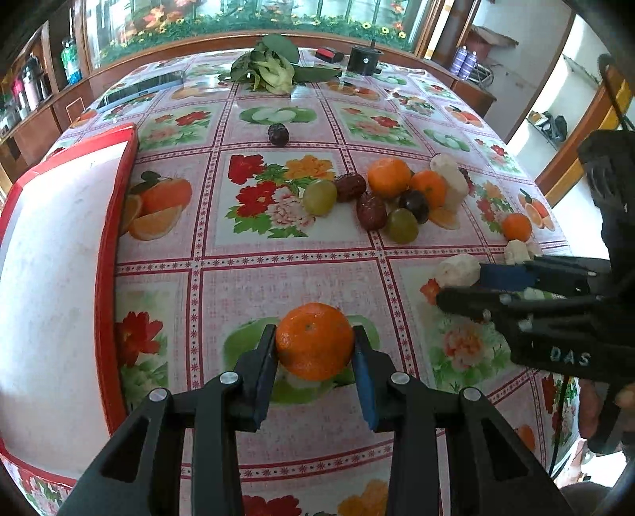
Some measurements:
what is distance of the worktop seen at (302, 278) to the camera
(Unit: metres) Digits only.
0.147
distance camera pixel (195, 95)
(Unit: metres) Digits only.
0.250
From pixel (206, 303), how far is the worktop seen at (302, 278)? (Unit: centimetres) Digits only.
5.9
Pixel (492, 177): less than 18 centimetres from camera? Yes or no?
no
